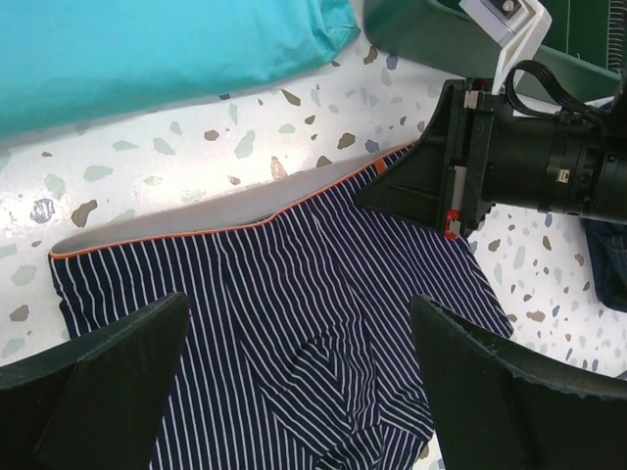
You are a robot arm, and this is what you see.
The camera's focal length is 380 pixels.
Of the two, point (59, 187) and point (418, 118), the farther is point (418, 118).
The Euclidean distance from point (94, 92) to point (221, 118) measures 86 mm.
Of the pair point (94, 92) and point (474, 239), the one farther out is point (474, 239).
A string stretched from point (474, 239) to point (452, 167) would measure 165 mm.
